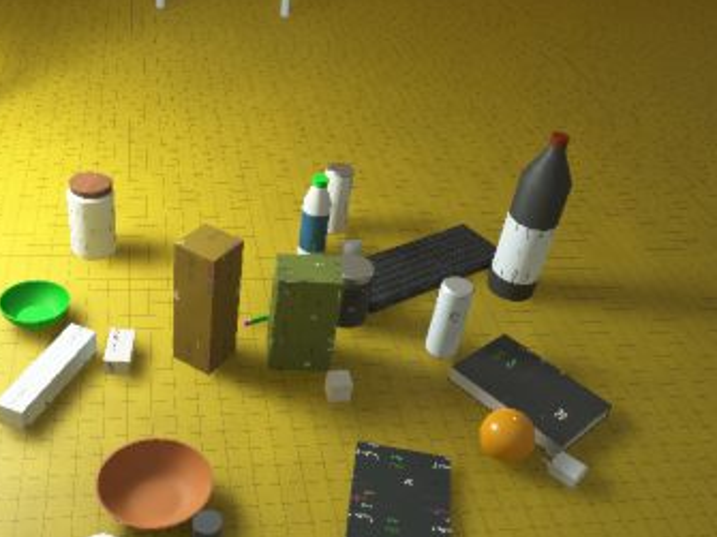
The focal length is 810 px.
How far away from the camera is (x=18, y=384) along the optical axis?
1096 mm

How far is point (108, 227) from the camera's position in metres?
1.39

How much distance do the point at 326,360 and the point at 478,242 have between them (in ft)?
1.65

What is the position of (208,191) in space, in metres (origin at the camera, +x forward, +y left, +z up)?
(1.662, 0.306, 0.157)

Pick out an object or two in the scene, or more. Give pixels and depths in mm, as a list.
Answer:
- bowl (33, 304): 1286 mm
- book (531, 392): 1265 mm
- bottle (315, 217): 1465 mm
- jar (93, 215): 1357 mm

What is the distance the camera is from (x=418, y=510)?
3.465 feet

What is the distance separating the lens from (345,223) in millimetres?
1602

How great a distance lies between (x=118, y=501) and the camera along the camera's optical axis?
1.00 meters

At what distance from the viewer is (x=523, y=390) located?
126.6 cm

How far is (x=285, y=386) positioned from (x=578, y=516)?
462mm

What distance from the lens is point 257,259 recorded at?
149.1cm

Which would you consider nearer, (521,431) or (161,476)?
(161,476)

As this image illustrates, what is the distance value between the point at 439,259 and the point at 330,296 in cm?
42.0

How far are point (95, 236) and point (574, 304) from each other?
34.42 inches

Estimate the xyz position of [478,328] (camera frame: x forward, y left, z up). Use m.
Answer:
(1.423, -0.209, -0.105)

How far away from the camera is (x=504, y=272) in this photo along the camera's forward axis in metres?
1.49
